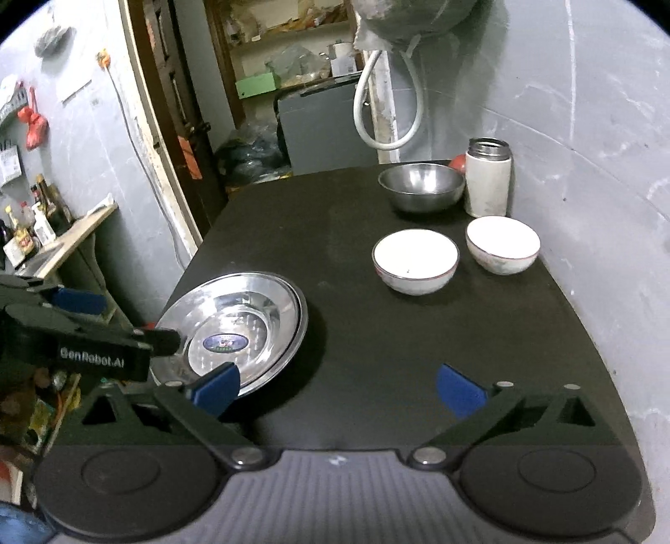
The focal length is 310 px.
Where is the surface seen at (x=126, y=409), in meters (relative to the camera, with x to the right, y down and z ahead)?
(-0.056, 0.030, 0.063)

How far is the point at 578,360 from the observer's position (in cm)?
21.7

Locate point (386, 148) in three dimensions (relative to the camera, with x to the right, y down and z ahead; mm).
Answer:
(119, -369, 733)

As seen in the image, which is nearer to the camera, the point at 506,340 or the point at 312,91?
the point at 506,340

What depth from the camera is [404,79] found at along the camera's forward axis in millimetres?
677

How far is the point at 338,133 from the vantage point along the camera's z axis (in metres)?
1.127

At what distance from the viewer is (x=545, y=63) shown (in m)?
0.205

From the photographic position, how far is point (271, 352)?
26.8cm

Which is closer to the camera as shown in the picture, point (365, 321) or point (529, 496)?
point (529, 496)

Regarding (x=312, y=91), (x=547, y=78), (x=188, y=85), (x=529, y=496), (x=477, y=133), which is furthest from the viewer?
(x=188, y=85)

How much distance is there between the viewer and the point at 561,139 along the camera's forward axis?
23.2cm

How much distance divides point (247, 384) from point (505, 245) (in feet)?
0.932

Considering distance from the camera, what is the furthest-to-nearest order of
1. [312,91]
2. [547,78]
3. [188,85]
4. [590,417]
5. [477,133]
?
[188,85] → [312,91] → [477,133] → [547,78] → [590,417]

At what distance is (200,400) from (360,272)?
28.4 cm

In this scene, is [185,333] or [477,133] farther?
[477,133]

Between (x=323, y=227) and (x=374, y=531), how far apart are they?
43.7cm

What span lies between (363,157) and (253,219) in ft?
2.770

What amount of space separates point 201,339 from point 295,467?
287 mm

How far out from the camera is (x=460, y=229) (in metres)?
0.397

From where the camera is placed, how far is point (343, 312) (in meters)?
0.315

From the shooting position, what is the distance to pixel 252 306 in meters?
0.322

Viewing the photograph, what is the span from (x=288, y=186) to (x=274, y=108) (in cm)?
151.4

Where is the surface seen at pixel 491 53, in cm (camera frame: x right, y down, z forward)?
(21.5, -34.0, 30.5)
